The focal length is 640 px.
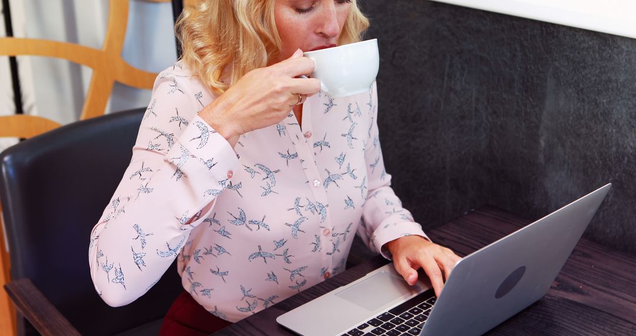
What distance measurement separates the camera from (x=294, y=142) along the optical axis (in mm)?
1080

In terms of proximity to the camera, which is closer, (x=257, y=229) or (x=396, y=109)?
(x=257, y=229)

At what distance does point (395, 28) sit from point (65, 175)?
0.81 meters

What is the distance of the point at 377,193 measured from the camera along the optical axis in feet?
4.08

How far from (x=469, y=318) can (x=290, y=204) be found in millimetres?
381

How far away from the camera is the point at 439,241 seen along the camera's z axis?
3.67ft

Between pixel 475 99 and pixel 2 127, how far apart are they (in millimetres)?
1314

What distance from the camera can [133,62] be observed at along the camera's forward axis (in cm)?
209

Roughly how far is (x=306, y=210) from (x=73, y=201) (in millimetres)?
429

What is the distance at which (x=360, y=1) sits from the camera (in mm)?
1554

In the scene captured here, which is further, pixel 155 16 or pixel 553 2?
pixel 155 16

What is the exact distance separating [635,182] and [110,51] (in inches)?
56.6

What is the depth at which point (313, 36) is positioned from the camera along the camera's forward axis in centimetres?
97

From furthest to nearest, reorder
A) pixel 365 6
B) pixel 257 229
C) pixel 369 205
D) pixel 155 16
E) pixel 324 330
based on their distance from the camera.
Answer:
pixel 155 16, pixel 365 6, pixel 369 205, pixel 257 229, pixel 324 330

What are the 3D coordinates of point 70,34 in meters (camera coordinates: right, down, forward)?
(-0.77, -0.42, 1.99)

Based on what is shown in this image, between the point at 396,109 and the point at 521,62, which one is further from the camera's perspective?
the point at 396,109

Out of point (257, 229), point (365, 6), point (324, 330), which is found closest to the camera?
point (324, 330)

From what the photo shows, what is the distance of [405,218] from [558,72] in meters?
0.40

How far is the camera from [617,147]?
1.14 meters

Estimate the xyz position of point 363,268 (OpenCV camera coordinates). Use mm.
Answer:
(74, 162, 1027)

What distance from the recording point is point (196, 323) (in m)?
1.13

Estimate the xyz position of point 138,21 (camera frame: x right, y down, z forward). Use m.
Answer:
(-0.58, -0.47, 2.05)

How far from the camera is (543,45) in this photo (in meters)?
1.21
